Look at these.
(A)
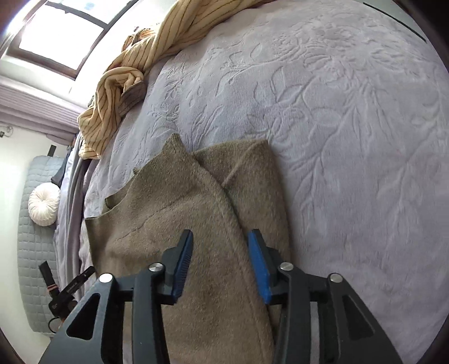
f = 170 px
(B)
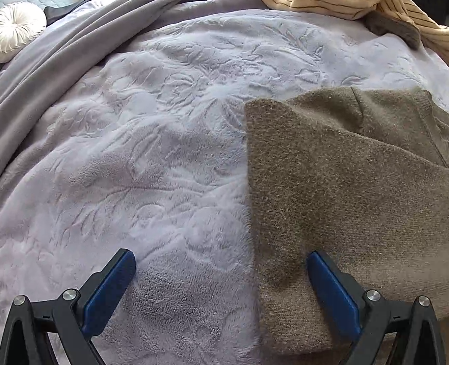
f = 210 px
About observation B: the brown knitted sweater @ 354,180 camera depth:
11.0 centimetres
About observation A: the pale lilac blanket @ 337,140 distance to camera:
10.9 centimetres
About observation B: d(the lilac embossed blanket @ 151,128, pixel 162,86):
6.3 centimetres
